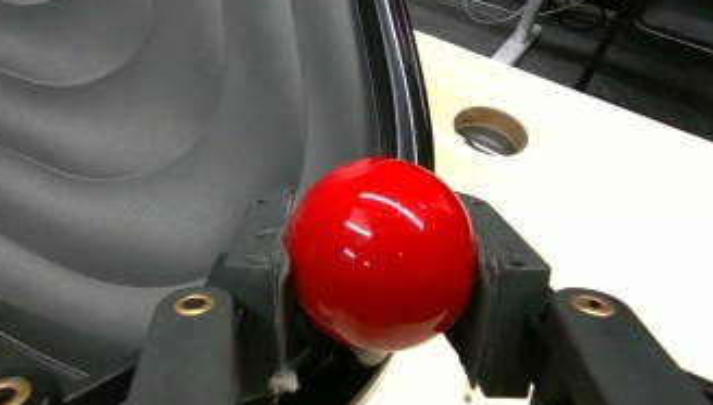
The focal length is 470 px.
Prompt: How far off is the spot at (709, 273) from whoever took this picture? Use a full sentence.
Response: The range from the camera to the spot at (709, 273) is 265 millimetres.

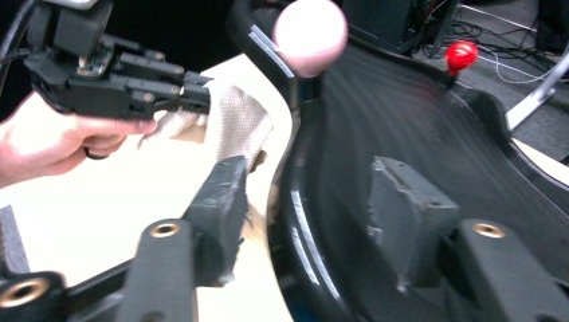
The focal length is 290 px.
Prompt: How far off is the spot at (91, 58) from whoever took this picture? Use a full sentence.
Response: The range from the camera to the spot at (91, 58) is 213 millimetres.

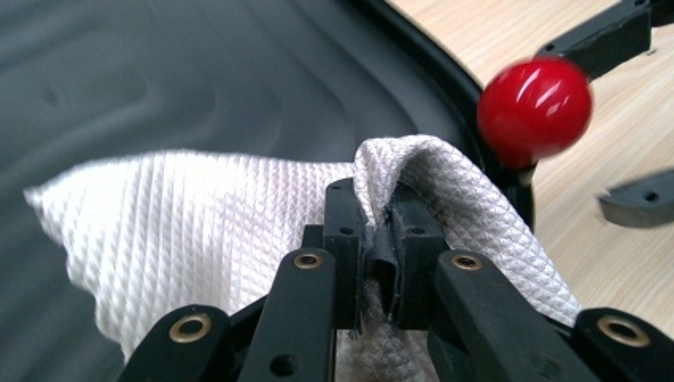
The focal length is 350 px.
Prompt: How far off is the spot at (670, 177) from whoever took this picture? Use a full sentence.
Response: The range from the camera to the spot at (670, 177) is 97 millimetres.

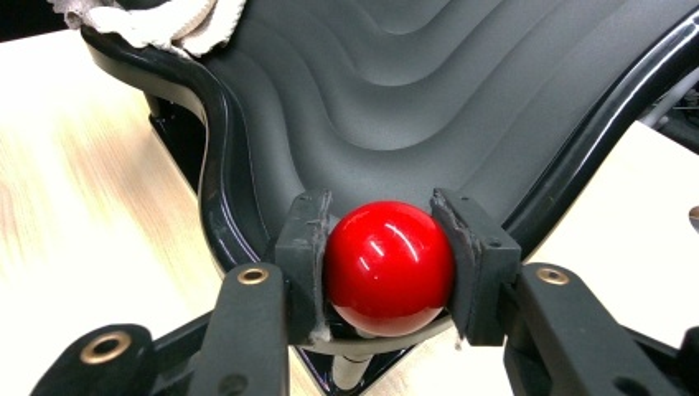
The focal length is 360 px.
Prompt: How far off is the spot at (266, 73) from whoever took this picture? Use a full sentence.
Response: The range from the camera to the spot at (266, 73) is 188 millimetres.

